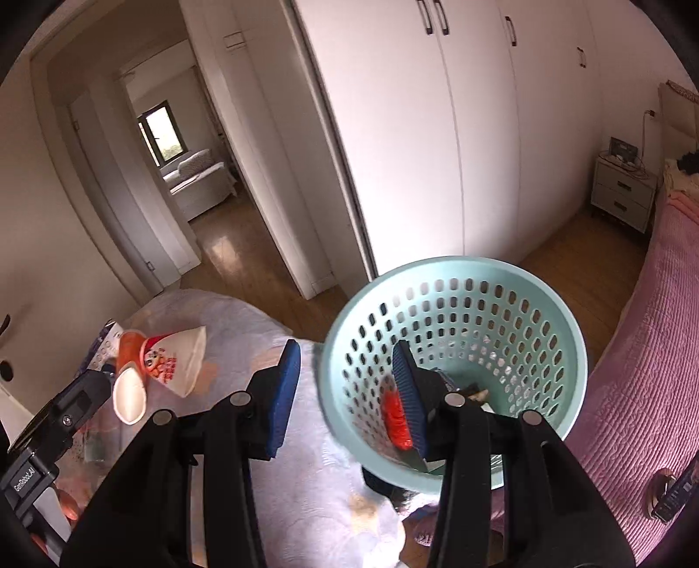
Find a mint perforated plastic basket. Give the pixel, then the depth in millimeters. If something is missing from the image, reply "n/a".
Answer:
x=545, y=306, 251 millimetres
